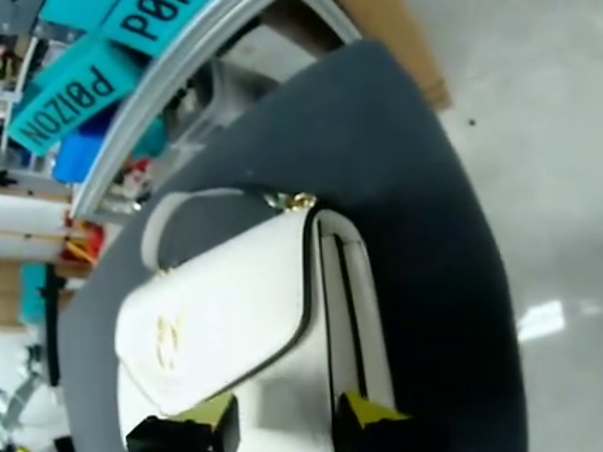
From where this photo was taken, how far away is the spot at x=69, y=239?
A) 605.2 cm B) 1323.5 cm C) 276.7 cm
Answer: C) 276.7 cm
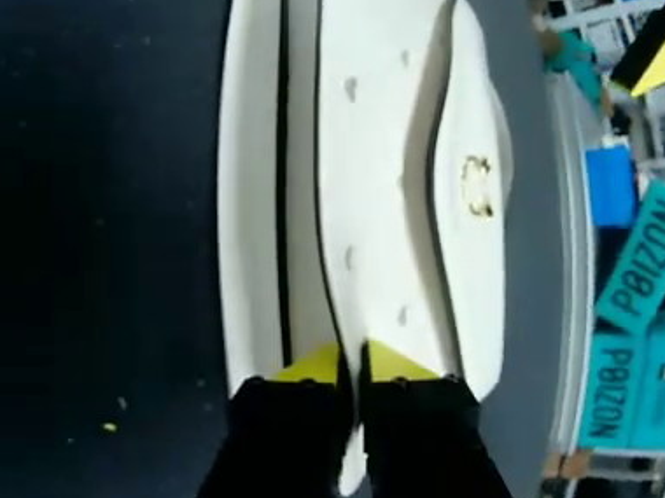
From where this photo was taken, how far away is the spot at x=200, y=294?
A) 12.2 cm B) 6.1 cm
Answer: A) 12.2 cm
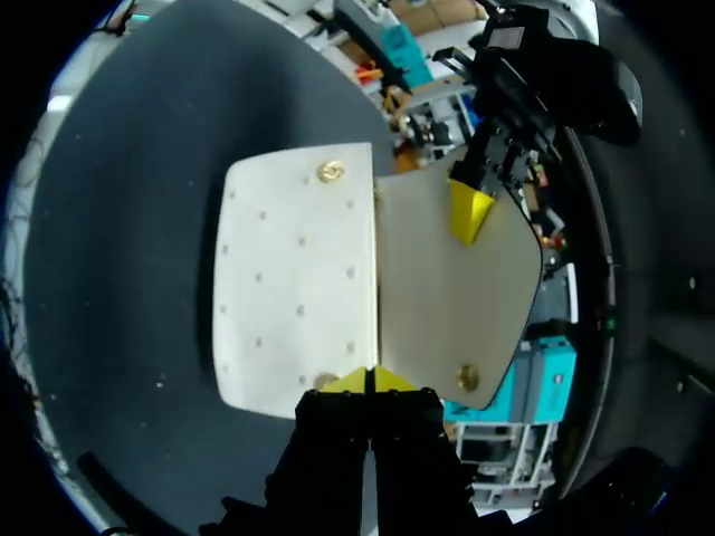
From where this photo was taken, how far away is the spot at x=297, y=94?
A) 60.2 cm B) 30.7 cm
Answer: B) 30.7 cm
